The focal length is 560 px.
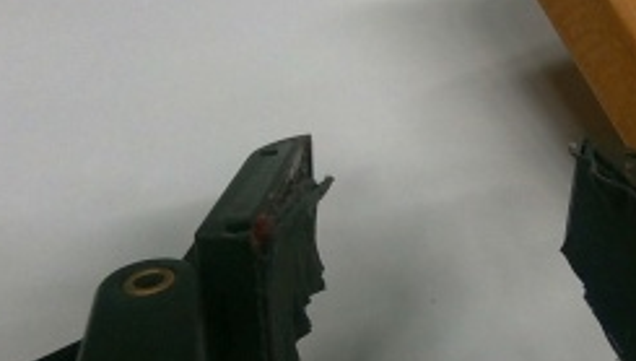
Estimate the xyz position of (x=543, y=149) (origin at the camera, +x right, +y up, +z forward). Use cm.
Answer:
(6.6, 0.9, 15.8)

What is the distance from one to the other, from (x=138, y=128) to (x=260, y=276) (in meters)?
0.09

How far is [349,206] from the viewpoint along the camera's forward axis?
0.14 metres

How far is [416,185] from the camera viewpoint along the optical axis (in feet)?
0.48

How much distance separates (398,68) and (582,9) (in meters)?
0.06

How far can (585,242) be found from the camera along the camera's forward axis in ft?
0.30

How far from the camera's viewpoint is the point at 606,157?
87mm

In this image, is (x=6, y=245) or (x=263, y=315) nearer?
(x=263, y=315)

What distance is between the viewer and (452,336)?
0.417ft

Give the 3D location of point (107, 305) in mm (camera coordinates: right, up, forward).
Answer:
(-23, -14, 67)

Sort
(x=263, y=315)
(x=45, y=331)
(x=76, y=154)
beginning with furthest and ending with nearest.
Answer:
(x=76, y=154) > (x=45, y=331) > (x=263, y=315)

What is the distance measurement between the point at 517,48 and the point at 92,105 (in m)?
0.13

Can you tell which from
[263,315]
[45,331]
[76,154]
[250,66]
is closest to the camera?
[263,315]

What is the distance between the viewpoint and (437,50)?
17.5 centimetres

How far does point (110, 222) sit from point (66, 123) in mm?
31

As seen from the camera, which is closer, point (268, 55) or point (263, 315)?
point (263, 315)

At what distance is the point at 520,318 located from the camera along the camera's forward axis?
0.428 ft

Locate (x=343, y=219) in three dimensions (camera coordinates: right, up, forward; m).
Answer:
(0.007, -0.010, 0.140)

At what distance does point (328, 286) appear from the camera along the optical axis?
13.2 centimetres

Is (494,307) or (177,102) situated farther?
(177,102)

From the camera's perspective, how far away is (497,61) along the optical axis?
0.17 meters

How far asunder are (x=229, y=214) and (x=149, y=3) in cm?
11.6

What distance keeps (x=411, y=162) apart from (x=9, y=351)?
3.89 inches
